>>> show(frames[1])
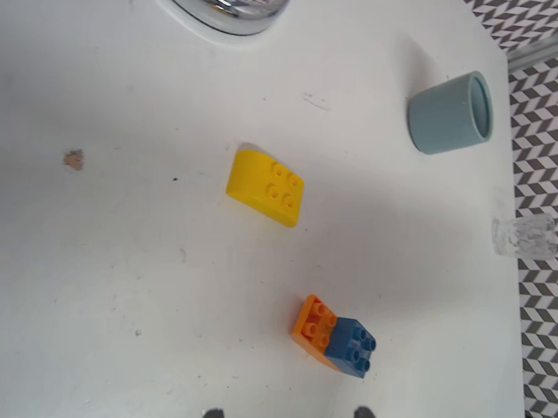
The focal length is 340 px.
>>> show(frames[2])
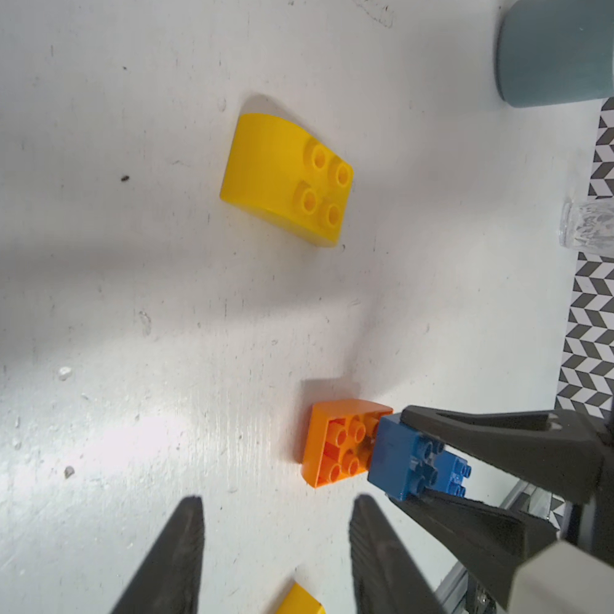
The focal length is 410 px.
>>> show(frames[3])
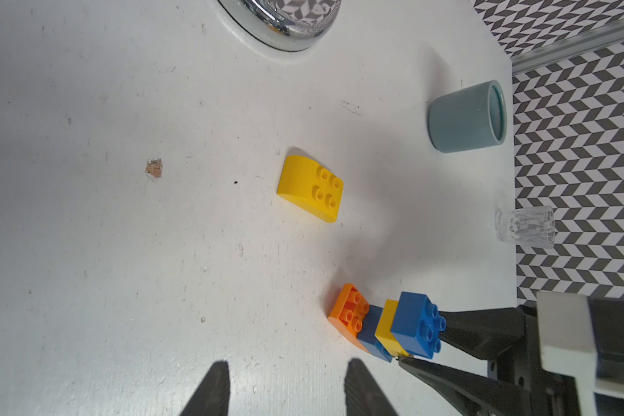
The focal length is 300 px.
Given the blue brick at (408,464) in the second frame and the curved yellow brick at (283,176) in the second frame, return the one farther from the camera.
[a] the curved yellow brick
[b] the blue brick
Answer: [b] the blue brick
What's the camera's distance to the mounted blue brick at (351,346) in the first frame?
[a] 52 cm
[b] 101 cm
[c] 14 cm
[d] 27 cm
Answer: [d] 27 cm
